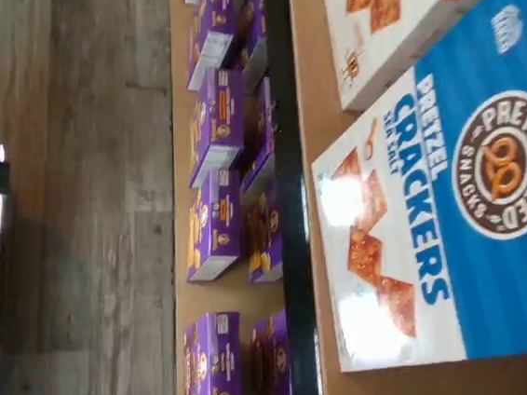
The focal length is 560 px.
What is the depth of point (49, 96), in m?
1.095
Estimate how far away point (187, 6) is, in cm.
122.9
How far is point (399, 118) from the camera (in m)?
0.289
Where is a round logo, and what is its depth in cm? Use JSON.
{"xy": [507, 155], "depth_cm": 22.0}
